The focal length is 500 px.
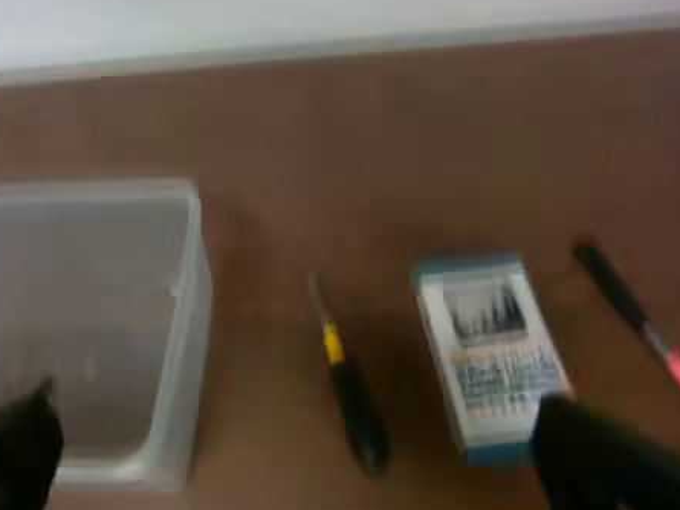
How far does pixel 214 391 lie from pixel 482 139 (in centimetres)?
32.7

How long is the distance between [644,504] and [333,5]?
53.8cm

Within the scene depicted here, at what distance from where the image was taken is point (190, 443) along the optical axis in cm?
31.7

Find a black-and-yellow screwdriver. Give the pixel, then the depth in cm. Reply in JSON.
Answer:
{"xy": [346, 391], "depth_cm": 33.7}

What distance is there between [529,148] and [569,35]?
183 mm

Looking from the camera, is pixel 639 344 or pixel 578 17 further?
pixel 578 17

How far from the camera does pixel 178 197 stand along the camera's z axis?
0.32m

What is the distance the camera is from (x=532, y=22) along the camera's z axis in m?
0.56

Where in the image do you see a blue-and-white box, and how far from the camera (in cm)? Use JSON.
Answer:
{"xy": [488, 353], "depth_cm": 33.6}

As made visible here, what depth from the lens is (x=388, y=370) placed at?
13.90 inches

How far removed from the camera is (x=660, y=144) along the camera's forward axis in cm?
46.9

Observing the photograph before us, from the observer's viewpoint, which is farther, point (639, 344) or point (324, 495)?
point (639, 344)

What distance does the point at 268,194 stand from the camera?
1.446ft

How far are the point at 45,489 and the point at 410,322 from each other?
30.6 cm

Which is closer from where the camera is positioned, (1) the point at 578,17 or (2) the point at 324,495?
(2) the point at 324,495

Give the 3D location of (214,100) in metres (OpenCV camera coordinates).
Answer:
(-0.133, -0.164, 0.512)

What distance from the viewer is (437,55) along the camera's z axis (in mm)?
543

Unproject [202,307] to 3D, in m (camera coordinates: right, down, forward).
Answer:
(-0.102, 0.039, 0.357)

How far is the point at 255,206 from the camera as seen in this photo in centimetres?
43.4
